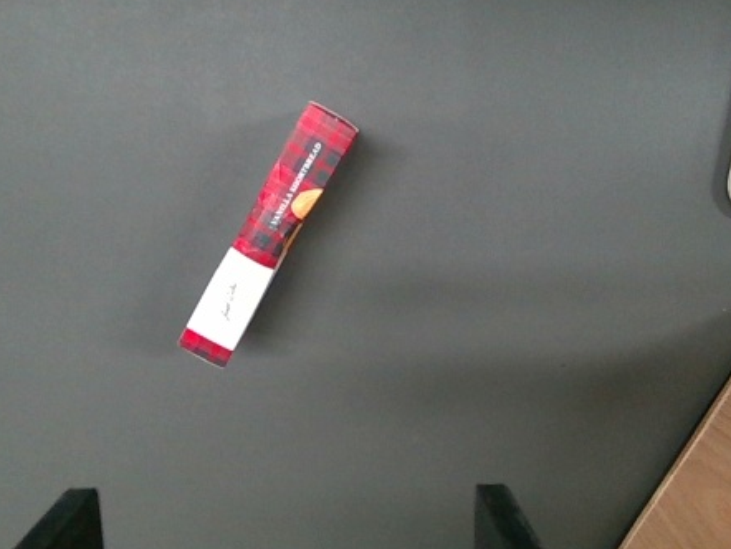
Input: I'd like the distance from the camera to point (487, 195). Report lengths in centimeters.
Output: around 54.5 cm
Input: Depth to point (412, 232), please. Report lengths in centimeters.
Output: around 54.9 cm
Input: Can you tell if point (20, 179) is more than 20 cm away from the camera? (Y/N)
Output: Y
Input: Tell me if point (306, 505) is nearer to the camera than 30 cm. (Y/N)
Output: N
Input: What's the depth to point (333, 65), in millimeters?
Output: around 510 mm
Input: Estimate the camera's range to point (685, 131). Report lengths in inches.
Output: around 21.3 in
